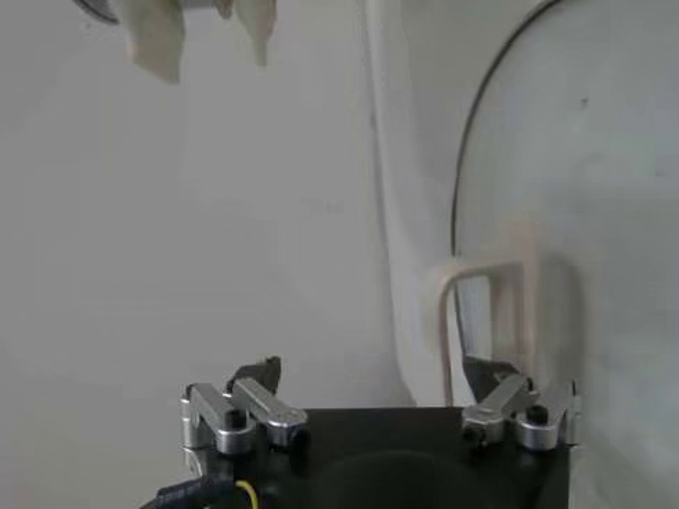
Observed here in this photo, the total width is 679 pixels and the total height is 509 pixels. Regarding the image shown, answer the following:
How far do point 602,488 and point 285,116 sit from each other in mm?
493

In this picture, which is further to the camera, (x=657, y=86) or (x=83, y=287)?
(x=83, y=287)

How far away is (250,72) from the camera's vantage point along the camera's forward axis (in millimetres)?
549

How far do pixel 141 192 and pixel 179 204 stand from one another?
0.150 ft

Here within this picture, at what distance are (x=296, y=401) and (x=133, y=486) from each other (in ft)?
0.87

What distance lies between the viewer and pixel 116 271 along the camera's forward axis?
0.58m

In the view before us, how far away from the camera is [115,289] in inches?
23.13

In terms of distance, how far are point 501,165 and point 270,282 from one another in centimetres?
40.8

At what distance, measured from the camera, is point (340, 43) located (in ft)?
1.82

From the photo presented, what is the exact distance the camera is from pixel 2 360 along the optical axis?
589 mm

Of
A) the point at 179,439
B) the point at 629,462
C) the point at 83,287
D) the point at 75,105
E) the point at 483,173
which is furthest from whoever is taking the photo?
the point at 179,439

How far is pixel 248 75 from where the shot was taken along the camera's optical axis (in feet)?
1.80

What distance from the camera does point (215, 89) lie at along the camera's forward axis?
548 millimetres

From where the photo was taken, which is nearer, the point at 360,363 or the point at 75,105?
the point at 75,105

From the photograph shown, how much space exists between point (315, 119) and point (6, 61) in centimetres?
35.2

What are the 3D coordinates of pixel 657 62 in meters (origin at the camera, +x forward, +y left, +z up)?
(0.146, -0.104, 0.063)

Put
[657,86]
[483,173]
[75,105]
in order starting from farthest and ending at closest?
[75,105] > [483,173] > [657,86]

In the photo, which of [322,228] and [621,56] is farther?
[322,228]

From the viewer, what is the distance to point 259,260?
1.977 ft

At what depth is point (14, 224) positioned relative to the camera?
1.817ft

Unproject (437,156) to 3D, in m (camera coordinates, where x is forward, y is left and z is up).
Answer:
(0.362, -0.078, 0.078)

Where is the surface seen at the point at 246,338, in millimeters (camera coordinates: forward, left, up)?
(625, 127, -115)

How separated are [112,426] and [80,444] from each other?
5.1 cm
